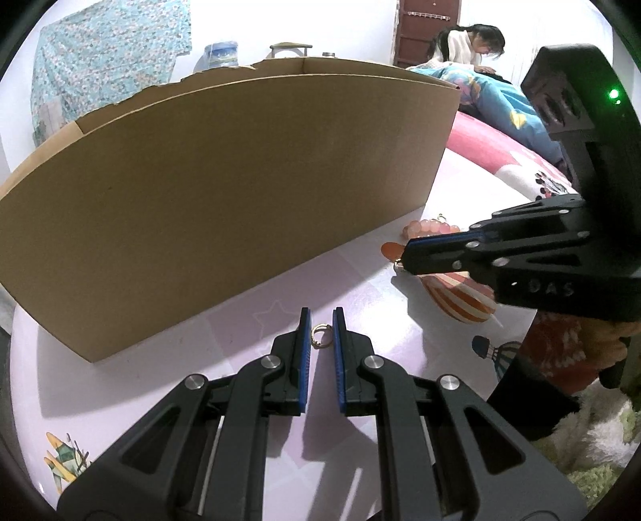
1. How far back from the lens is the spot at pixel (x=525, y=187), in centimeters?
Approximately 22.7 centimeters
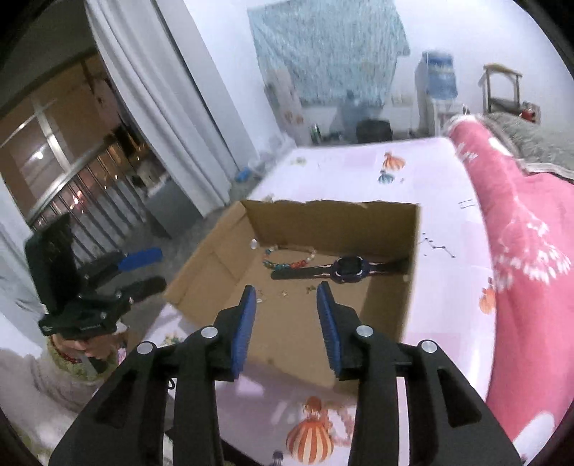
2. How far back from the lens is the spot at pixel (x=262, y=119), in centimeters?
Approximately 173.5 centimeters
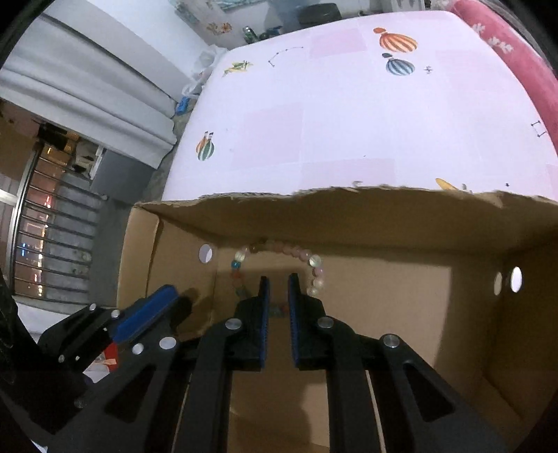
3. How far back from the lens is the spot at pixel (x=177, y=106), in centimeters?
Approximately 136.8 centimeters
